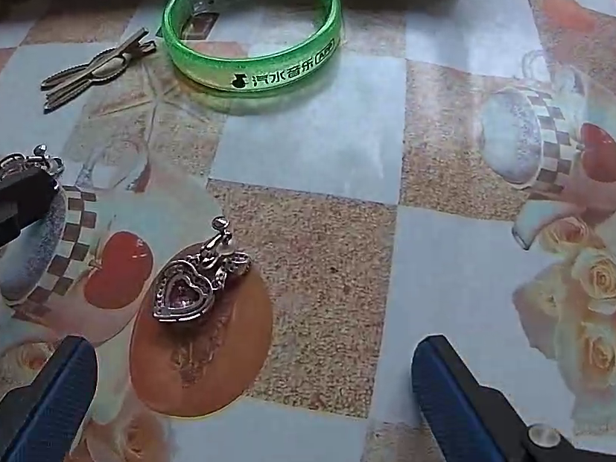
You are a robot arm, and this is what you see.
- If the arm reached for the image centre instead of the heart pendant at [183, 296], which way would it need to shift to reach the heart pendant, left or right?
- Left.
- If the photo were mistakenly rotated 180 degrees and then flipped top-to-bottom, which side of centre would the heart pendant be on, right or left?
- Right.
